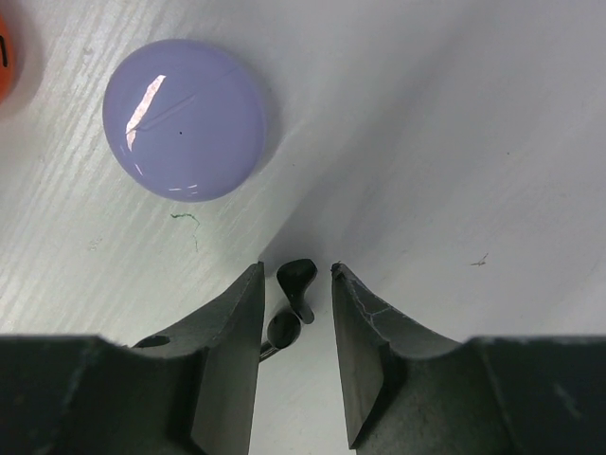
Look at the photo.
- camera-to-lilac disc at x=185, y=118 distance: 10.8 centimeters
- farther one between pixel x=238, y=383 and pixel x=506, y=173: Pixel x=506, y=173
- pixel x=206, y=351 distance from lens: 6.4 centimeters
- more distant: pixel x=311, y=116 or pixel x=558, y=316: Pixel x=558, y=316
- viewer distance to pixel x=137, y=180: 11.7 centimeters
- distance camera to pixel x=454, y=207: 14.8 centimeters
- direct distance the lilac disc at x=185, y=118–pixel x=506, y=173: 12.0 centimeters
